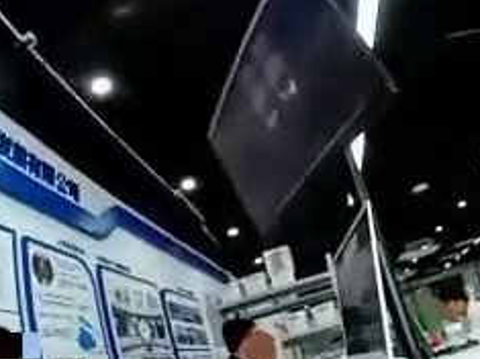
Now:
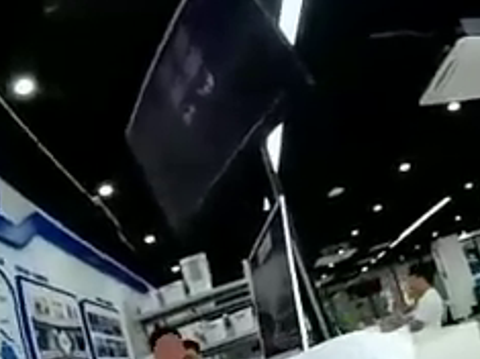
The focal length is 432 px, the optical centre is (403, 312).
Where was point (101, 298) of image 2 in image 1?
[182, 288]
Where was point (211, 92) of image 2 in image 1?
[293, 97]
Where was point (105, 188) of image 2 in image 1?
[187, 182]
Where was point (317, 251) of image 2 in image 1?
[401, 246]
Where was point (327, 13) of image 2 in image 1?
[404, 13]
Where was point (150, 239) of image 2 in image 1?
[233, 232]
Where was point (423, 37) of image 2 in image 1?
out of view
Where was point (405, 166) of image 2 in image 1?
out of view
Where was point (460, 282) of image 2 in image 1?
out of view
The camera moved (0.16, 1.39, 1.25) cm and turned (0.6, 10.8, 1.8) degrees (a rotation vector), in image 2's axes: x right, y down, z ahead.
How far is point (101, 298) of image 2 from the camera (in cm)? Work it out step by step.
Match in image 1: (182, 288)
Lens distortion: too large to triangulate
Depth by eye: about 332.5 cm
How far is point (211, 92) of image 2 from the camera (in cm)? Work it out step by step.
Match in image 1: (293, 97)
Lens distortion: too large to triangulate
Depth by eye: about 62.6 cm
